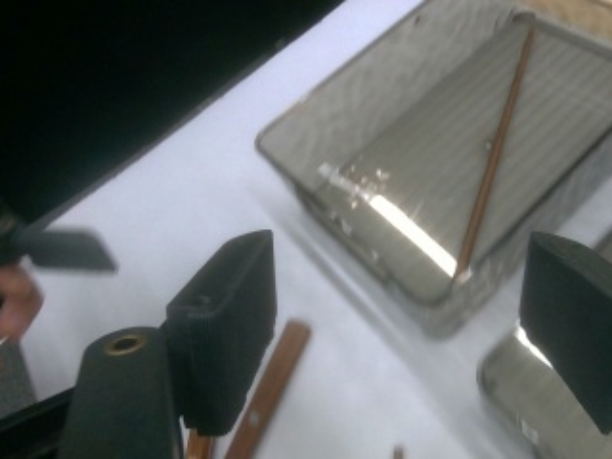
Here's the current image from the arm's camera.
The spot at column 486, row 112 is 0 mm above the table.
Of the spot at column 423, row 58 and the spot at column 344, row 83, the spot at column 344, row 83 is higher.
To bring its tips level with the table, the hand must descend 154 mm.
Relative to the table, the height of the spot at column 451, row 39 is 30 mm.
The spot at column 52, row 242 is 125 mm above the table.
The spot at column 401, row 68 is 42 mm above the table.
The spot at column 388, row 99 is 25 mm above the table.
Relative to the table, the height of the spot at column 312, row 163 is 26 mm.
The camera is 255 mm above the table.
